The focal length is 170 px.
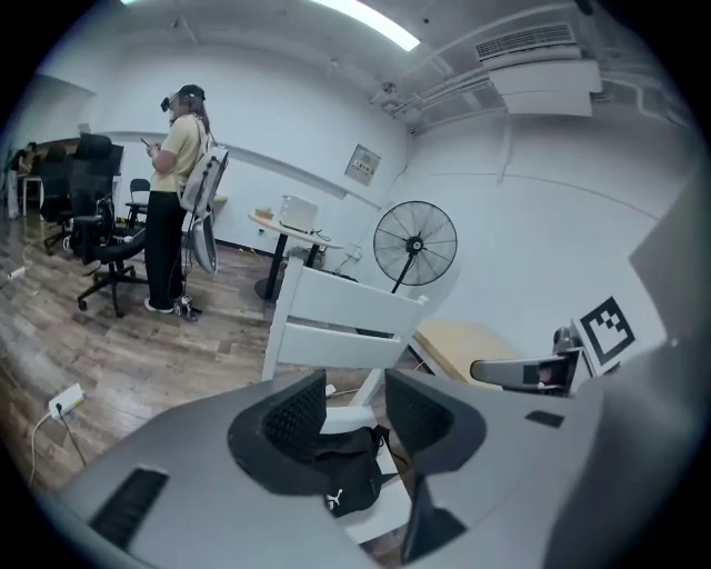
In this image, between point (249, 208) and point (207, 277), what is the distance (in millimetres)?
1389

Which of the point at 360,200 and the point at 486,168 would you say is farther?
the point at 360,200

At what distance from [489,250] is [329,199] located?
2383 mm

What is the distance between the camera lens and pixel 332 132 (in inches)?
80.25

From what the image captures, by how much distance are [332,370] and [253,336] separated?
648mm

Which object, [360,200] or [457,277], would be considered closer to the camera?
[457,277]

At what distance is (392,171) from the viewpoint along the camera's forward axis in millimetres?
2609

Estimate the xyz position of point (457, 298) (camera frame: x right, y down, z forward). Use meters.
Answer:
(1.027, 0.111, 1.532)

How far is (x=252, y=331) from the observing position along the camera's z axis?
46.07 inches

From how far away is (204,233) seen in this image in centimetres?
93.8

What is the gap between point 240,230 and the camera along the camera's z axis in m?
2.373

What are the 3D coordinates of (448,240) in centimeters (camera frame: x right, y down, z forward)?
(83.5, -41.5, 135.8)

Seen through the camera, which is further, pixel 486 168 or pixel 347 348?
pixel 486 168

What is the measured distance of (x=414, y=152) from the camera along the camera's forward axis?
2.374 meters

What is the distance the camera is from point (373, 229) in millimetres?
2921

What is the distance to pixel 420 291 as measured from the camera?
6.378ft

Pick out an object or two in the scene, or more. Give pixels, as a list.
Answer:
- bag (346, 466)

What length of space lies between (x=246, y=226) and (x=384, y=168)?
8.285 feet
